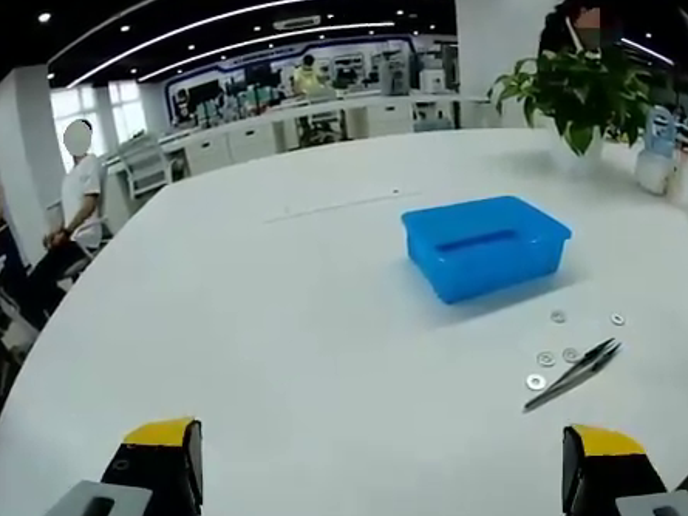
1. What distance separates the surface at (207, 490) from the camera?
178 mm
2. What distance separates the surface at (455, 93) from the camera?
2964 mm
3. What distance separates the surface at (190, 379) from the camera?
274 mm
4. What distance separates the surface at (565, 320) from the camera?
260 mm
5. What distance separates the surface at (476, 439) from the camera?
187 mm
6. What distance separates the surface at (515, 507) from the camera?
137 mm
